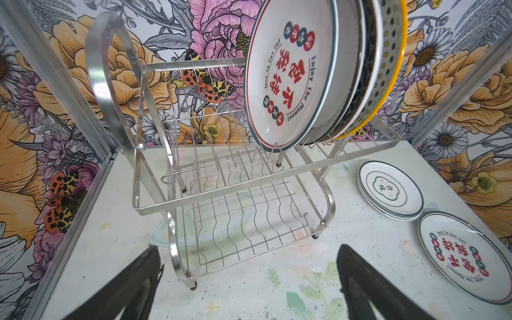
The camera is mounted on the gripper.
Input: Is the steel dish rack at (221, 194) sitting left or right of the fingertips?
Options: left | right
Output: left
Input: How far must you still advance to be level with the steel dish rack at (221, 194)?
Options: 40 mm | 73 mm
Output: 73 mm
